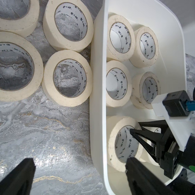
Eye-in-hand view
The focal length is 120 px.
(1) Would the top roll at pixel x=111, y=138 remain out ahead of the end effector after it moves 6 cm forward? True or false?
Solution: true
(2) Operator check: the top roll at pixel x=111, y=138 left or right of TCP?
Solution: From what I can see, right.
